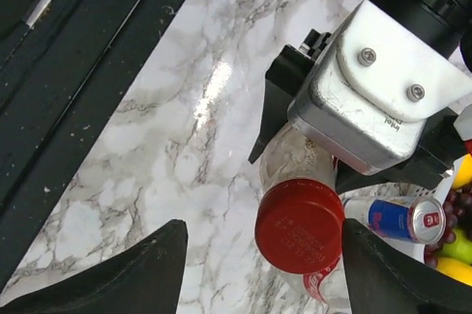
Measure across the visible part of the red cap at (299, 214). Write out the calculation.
True size ≈ 4.2 cm
Opposite edges: (295, 272), (303, 179)
Size in the image = sqrt((303 - 295)^2 + (272 - 179)^2) = 93 px
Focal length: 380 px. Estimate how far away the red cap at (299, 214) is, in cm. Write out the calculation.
Depth = focal length * true size / size in the image = 380 * 4.2 / 93 = 17.2 cm
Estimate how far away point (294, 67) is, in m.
0.17
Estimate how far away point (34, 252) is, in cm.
34.9
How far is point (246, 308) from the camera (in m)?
0.45
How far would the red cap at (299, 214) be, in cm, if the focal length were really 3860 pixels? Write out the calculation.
Depth = focal length * true size / size in the image = 3860 * 4.2 / 93 = 174.3 cm
